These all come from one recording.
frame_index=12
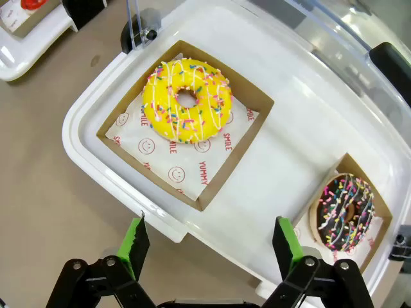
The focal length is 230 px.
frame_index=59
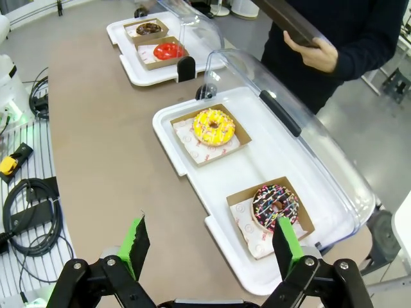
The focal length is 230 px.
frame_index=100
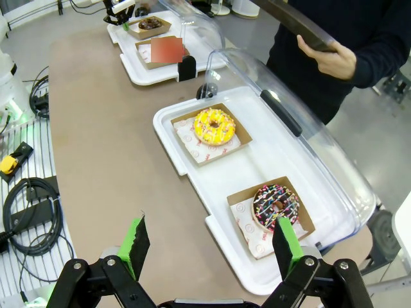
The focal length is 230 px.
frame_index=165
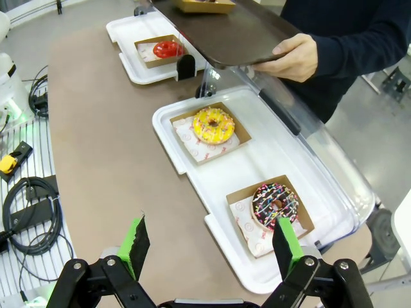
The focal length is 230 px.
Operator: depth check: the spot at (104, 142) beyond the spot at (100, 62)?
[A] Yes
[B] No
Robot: B
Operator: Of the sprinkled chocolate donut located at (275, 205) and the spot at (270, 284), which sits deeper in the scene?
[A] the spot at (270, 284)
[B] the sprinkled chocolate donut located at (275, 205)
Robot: B
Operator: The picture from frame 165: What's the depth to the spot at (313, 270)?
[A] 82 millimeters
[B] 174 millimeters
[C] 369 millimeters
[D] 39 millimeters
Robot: A
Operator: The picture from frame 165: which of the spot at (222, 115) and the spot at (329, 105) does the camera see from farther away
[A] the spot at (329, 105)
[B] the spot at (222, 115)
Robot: A
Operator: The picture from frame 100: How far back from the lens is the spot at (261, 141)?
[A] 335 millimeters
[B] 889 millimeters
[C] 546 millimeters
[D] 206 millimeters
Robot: C
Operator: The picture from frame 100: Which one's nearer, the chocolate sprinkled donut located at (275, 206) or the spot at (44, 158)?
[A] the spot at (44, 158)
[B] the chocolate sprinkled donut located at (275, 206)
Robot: B
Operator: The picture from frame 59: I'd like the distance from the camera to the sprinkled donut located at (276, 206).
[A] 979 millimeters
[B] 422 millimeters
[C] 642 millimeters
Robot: B
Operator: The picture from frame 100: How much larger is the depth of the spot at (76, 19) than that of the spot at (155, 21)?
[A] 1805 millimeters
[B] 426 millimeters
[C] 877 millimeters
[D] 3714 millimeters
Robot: A
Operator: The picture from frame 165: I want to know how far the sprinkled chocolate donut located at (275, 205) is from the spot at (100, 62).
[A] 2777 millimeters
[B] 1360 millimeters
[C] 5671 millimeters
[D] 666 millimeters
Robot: D
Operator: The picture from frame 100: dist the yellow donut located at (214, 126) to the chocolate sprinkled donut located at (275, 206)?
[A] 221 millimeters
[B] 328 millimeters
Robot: A
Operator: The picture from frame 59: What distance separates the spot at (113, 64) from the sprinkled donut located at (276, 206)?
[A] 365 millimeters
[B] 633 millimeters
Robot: B
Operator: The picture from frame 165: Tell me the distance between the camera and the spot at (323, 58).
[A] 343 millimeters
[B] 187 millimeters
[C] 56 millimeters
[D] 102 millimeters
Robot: A
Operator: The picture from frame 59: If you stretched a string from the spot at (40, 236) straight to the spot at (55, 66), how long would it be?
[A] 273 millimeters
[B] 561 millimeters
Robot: B
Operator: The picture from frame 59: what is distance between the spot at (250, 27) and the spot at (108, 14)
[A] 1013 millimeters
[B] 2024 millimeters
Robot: B
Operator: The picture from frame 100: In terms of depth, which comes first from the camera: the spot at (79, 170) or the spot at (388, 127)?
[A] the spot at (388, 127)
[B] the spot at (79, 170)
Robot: B
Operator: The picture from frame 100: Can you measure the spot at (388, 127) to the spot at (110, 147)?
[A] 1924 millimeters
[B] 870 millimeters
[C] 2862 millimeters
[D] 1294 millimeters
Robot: C
